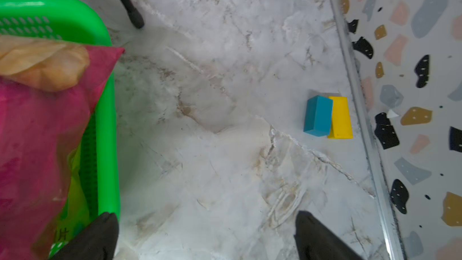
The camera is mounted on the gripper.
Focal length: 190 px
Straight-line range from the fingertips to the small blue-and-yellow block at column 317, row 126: 234 mm.
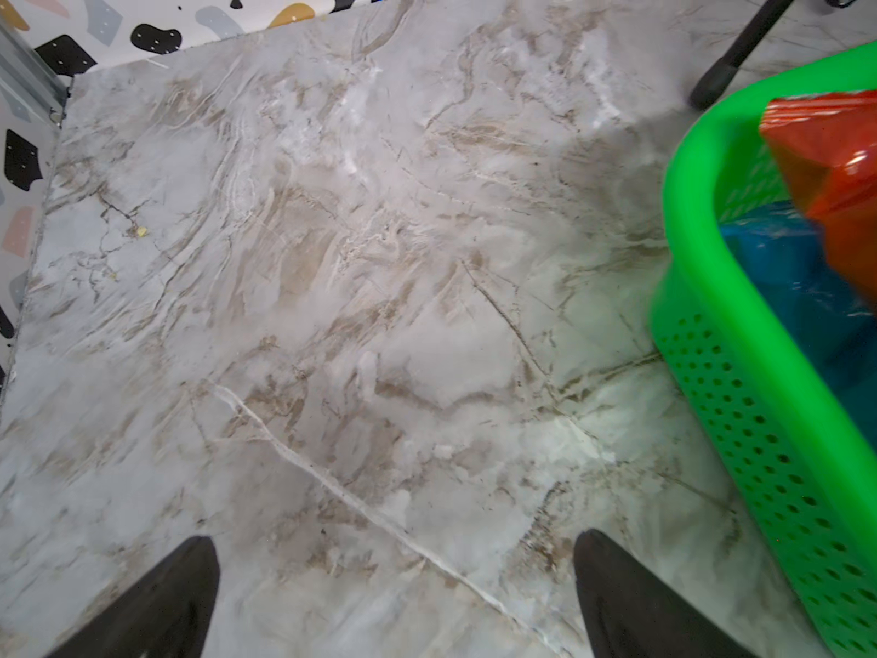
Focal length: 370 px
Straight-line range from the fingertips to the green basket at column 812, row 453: 127 mm.
